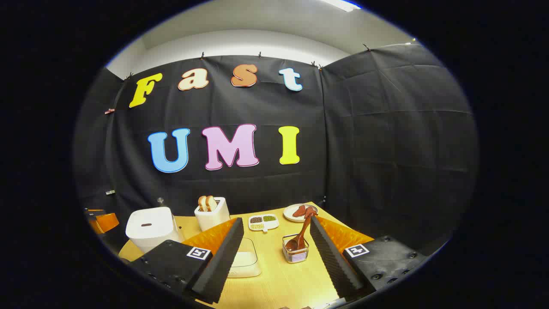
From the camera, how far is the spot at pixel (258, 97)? Approximately 0.925 metres
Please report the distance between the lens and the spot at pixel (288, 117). Approximately 1.014 metres
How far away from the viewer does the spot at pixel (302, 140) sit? Approximately 1.058 metres
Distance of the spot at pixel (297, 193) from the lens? Approximately 1.052 metres
